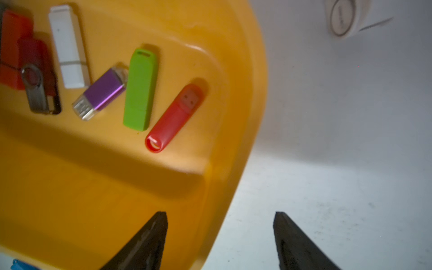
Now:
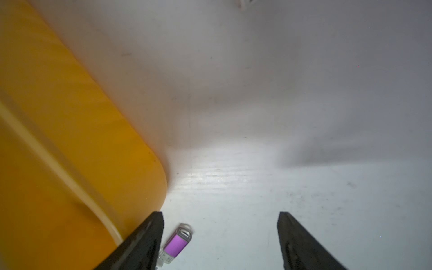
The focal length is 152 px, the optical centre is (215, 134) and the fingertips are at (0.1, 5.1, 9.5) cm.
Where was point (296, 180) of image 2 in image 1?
[329, 192]
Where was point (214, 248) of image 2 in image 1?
[229, 248]
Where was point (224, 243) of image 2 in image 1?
[242, 244]
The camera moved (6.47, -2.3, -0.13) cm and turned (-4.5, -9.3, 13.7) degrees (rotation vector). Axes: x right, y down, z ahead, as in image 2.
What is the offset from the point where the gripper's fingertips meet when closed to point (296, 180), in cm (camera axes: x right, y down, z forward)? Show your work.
In image 1: (329, 192)
Lens distortion: small
With the camera's turn undone = (329, 192) rotated by (4.5, 9.3, -13.7) degrees = (381, 151)
Disparity in x = 381 - 296 = 85 px
Pixels from centre = 381 - 215 = 166 px
Depth = (focal length × move right - pixels from centre × move ahead) / disparity = (152 × 6.47 - 166 × (-0.13)) / 85 = (983.44 - (-21.58)) / 85 = 1005.02 / 85 = 11.8 cm
Right of the camera ≈ 6.3 cm
Down from the camera ≈ 3.3 cm
From the fingertips = (right, down, depth) - fingertips = (6.3, 3.3, 11.8) - (0.1, 5.1, 9.5) = (6.2, -1.8, 2.3) cm
Between the fingers? no
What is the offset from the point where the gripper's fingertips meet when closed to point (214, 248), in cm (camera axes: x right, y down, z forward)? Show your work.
In image 1: (229, 248)
Lens distortion: small
With the camera's turn undone = (229, 248) rotated by (4.5, 9.3, -13.7) degrees = (278, 225)
Disparity in x = 278 - 214 = 64 px
Pixels from centre = 278 - 215 = 63 px
Depth = (focal length × move right - pixels from centre × move ahead) / disparity = (152 × 6.47 - 63 × (-0.13)) / 64 = (983.44 - (-8.19)) / 64 = 991.63 / 64 = 15.5 cm
Right of the camera ≈ -0.1 cm
Down from the camera ≈ 10.9 cm
From the fingertips = (right, down, depth) - fingertips = (-0.1, 10.9, 15.5) - (0.1, 5.1, 9.5) = (-0.2, 5.8, 6.0) cm
Between the fingers? no
